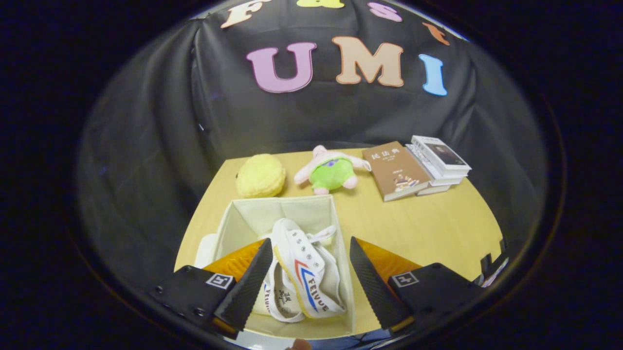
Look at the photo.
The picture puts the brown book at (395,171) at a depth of 506mm.
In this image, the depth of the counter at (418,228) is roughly 381mm.
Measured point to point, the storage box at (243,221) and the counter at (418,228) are 469mm apart.
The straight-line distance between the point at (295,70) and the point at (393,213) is 771mm.
